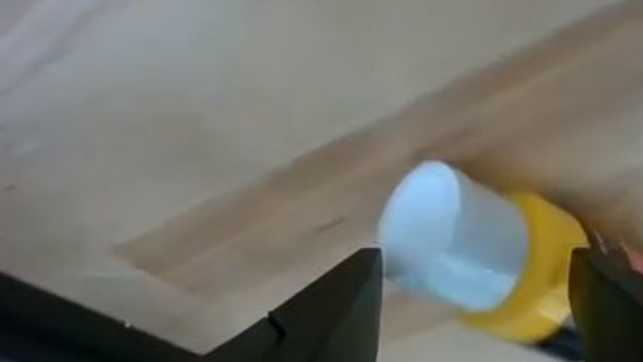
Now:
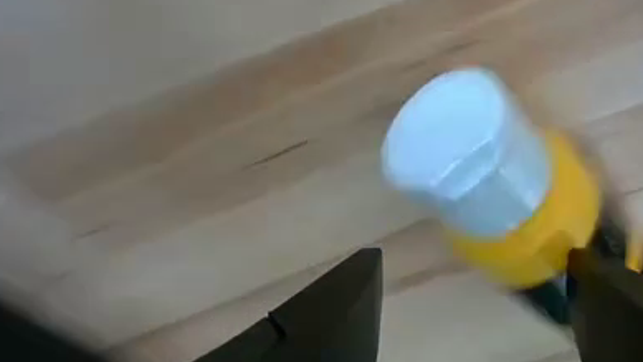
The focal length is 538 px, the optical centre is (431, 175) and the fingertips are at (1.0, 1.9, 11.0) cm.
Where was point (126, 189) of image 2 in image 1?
[212, 259]
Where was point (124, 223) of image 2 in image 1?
[216, 282]
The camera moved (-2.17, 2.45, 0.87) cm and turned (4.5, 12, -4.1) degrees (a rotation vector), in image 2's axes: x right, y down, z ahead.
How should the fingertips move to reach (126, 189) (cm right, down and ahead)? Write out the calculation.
Same point in image 1: (212, 259)
Lens distortion: small
Without the rotation = (212, 259) rotated by (-4.5, -12, 4.1) degrees = (53, 293)
Disparity in y = 293 - 189 = 104 px
Pixels from centre = 293 - 175 = 118 px
Depth = (focal length · move down - pixels from centre · move ahead) / disparity = (538 · 2.45 - 118 · 0.87) / 104 = (1318.1 - 102.66) / 104 = 1215.44 / 104 = 11.7 cm
Right of the camera = (x - centre x) · depth / focal length = (126 - 431) · 11.7 / 538 = -6.6 cm
Down from the camera = (y - centre y) · depth / focal length = (189 - 175) · 11.7 / 538 = 0.3 cm
Offset = (right, down, depth) - fingertips = (-6.6, 0.3, 11.7) - (1.0, 1.9, 11.0) = (-7.6, -1.6, 0.7) cm
Between the fingers? no
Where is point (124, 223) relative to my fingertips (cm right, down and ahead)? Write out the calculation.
Same point in image 1: (216, 282)
Lens distortion: small
Without the rotation = (216, 282) rotated by (-4.5, -12, 4.1) degrees = (55, 320)
Disparity in y = 320 - 223 = 97 px
Pixels from centre = 320 - 175 = 145 px
Depth = (focal length · move down - pixels from centre · move ahead) / disparity = (538 · 2.45 - 145 · 0.87) / 97 = (1318.1 - 126.15) / 97 = 1191.95 / 97 = 12.3 cm
Right of the camera = (x - centre x) · depth / focal length = (124 - 431) · 12.3 / 538 = -7.0 cm
Down from the camera = (y - centre y) · depth / focal length = (223 - 175) · 12.3 / 538 = 1.1 cm
Offset = (right, down, depth) - fingertips = (-7.0, 1.1, 12.3) - (1.0, 1.9, 11.0) = (-8.0, -0.8, 1.3) cm
Between the fingers? no
